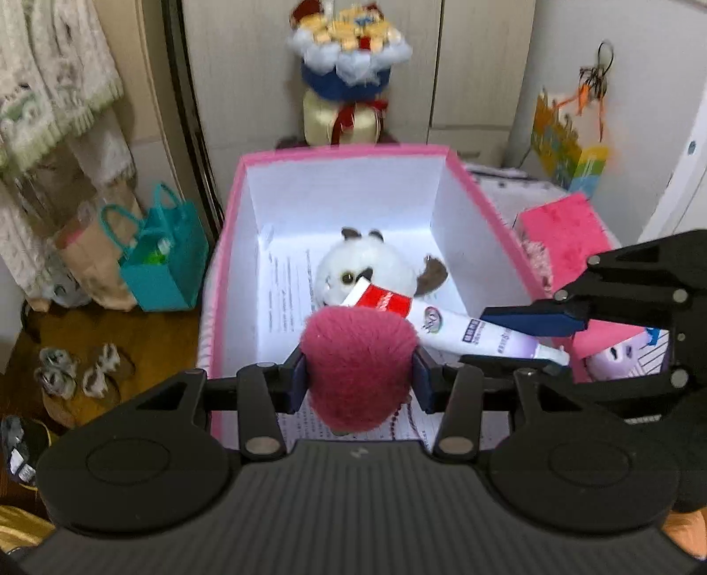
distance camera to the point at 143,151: 35.3 inches
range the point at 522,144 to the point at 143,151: 52.3 inches
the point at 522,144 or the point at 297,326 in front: the point at 297,326
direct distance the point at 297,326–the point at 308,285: 1.9 inches
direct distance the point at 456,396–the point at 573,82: 41.5 inches
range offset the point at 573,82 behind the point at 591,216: 15.5 inches
